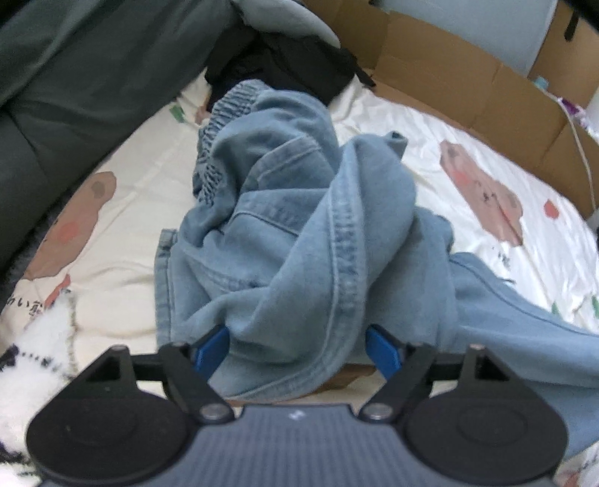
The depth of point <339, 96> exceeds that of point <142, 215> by 11 centimetres.
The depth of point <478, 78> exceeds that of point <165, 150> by 9 centimetres.
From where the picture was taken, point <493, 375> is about 7 centimetres away.
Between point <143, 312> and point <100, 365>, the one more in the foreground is point <100, 365>.
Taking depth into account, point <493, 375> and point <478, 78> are 72 centimetres apart.
